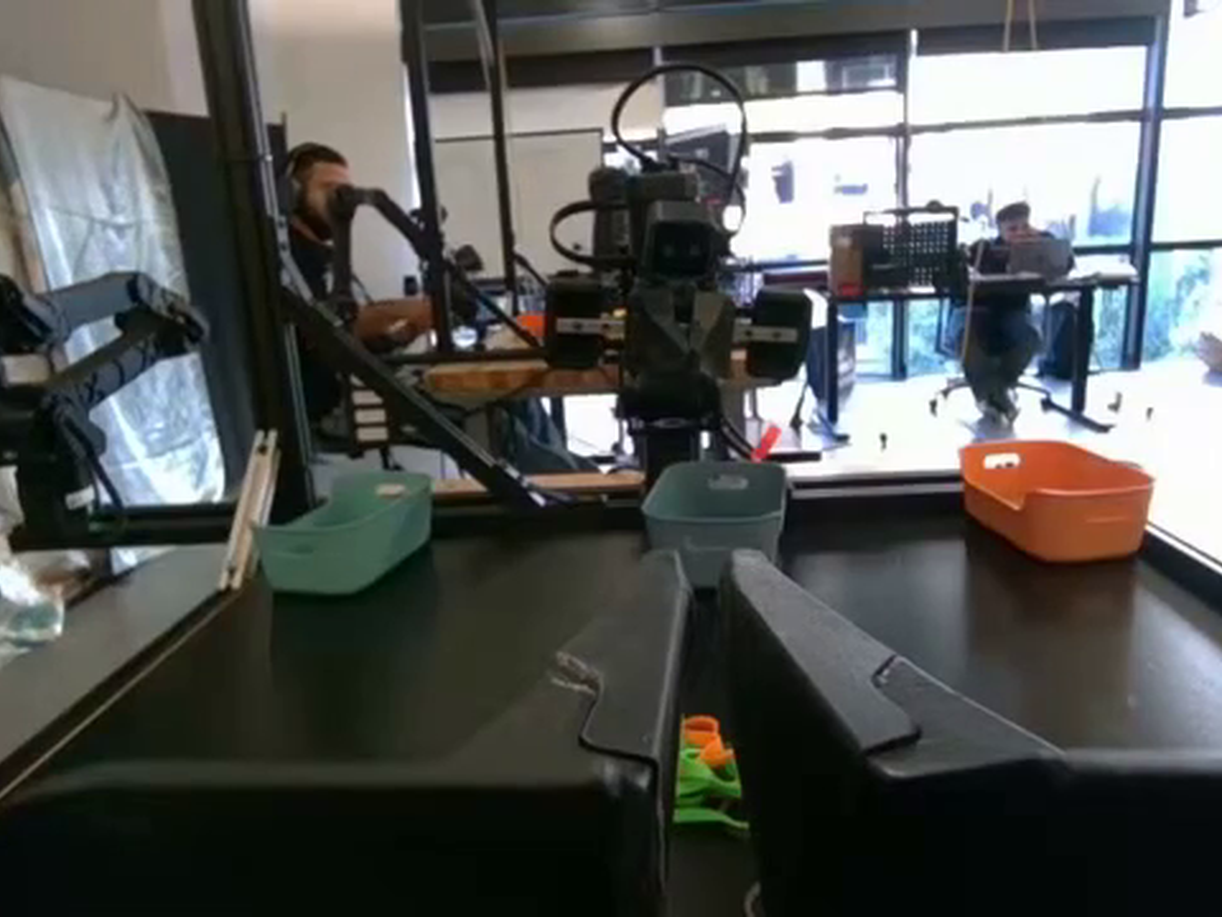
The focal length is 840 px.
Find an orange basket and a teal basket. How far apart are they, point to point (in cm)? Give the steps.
Orange basket: pixel (1060, 497), depth ~ 60.6 cm
Teal basket: pixel (342, 546), depth ~ 62.7 cm
Gap across the image ~ 53.1 cm
Depth gap = 62.7 - 60.6 = 2.1 cm
Straight-line distance = sqrt(gap across the image**2 + depth gap**2) = sqrt(53.1**2 + 2.1**2) = 53.1 cm
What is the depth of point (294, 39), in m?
2.970
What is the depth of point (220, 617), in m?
0.617
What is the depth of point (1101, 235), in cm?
380.2
